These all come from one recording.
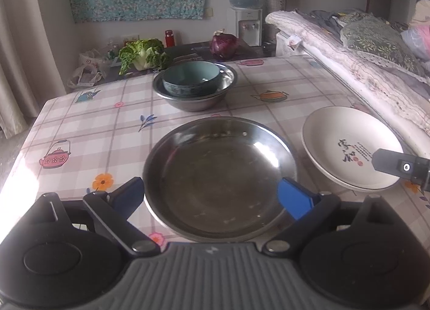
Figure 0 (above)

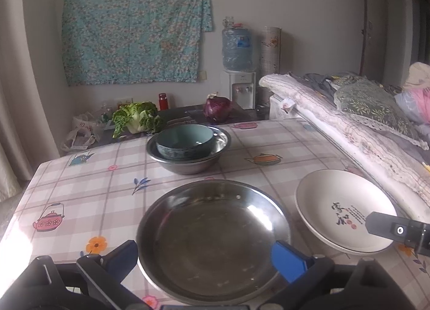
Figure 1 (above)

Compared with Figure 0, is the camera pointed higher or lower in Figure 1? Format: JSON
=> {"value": "higher"}
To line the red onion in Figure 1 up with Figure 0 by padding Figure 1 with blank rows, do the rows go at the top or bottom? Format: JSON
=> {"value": "bottom"}
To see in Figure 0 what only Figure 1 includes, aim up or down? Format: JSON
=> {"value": "up"}
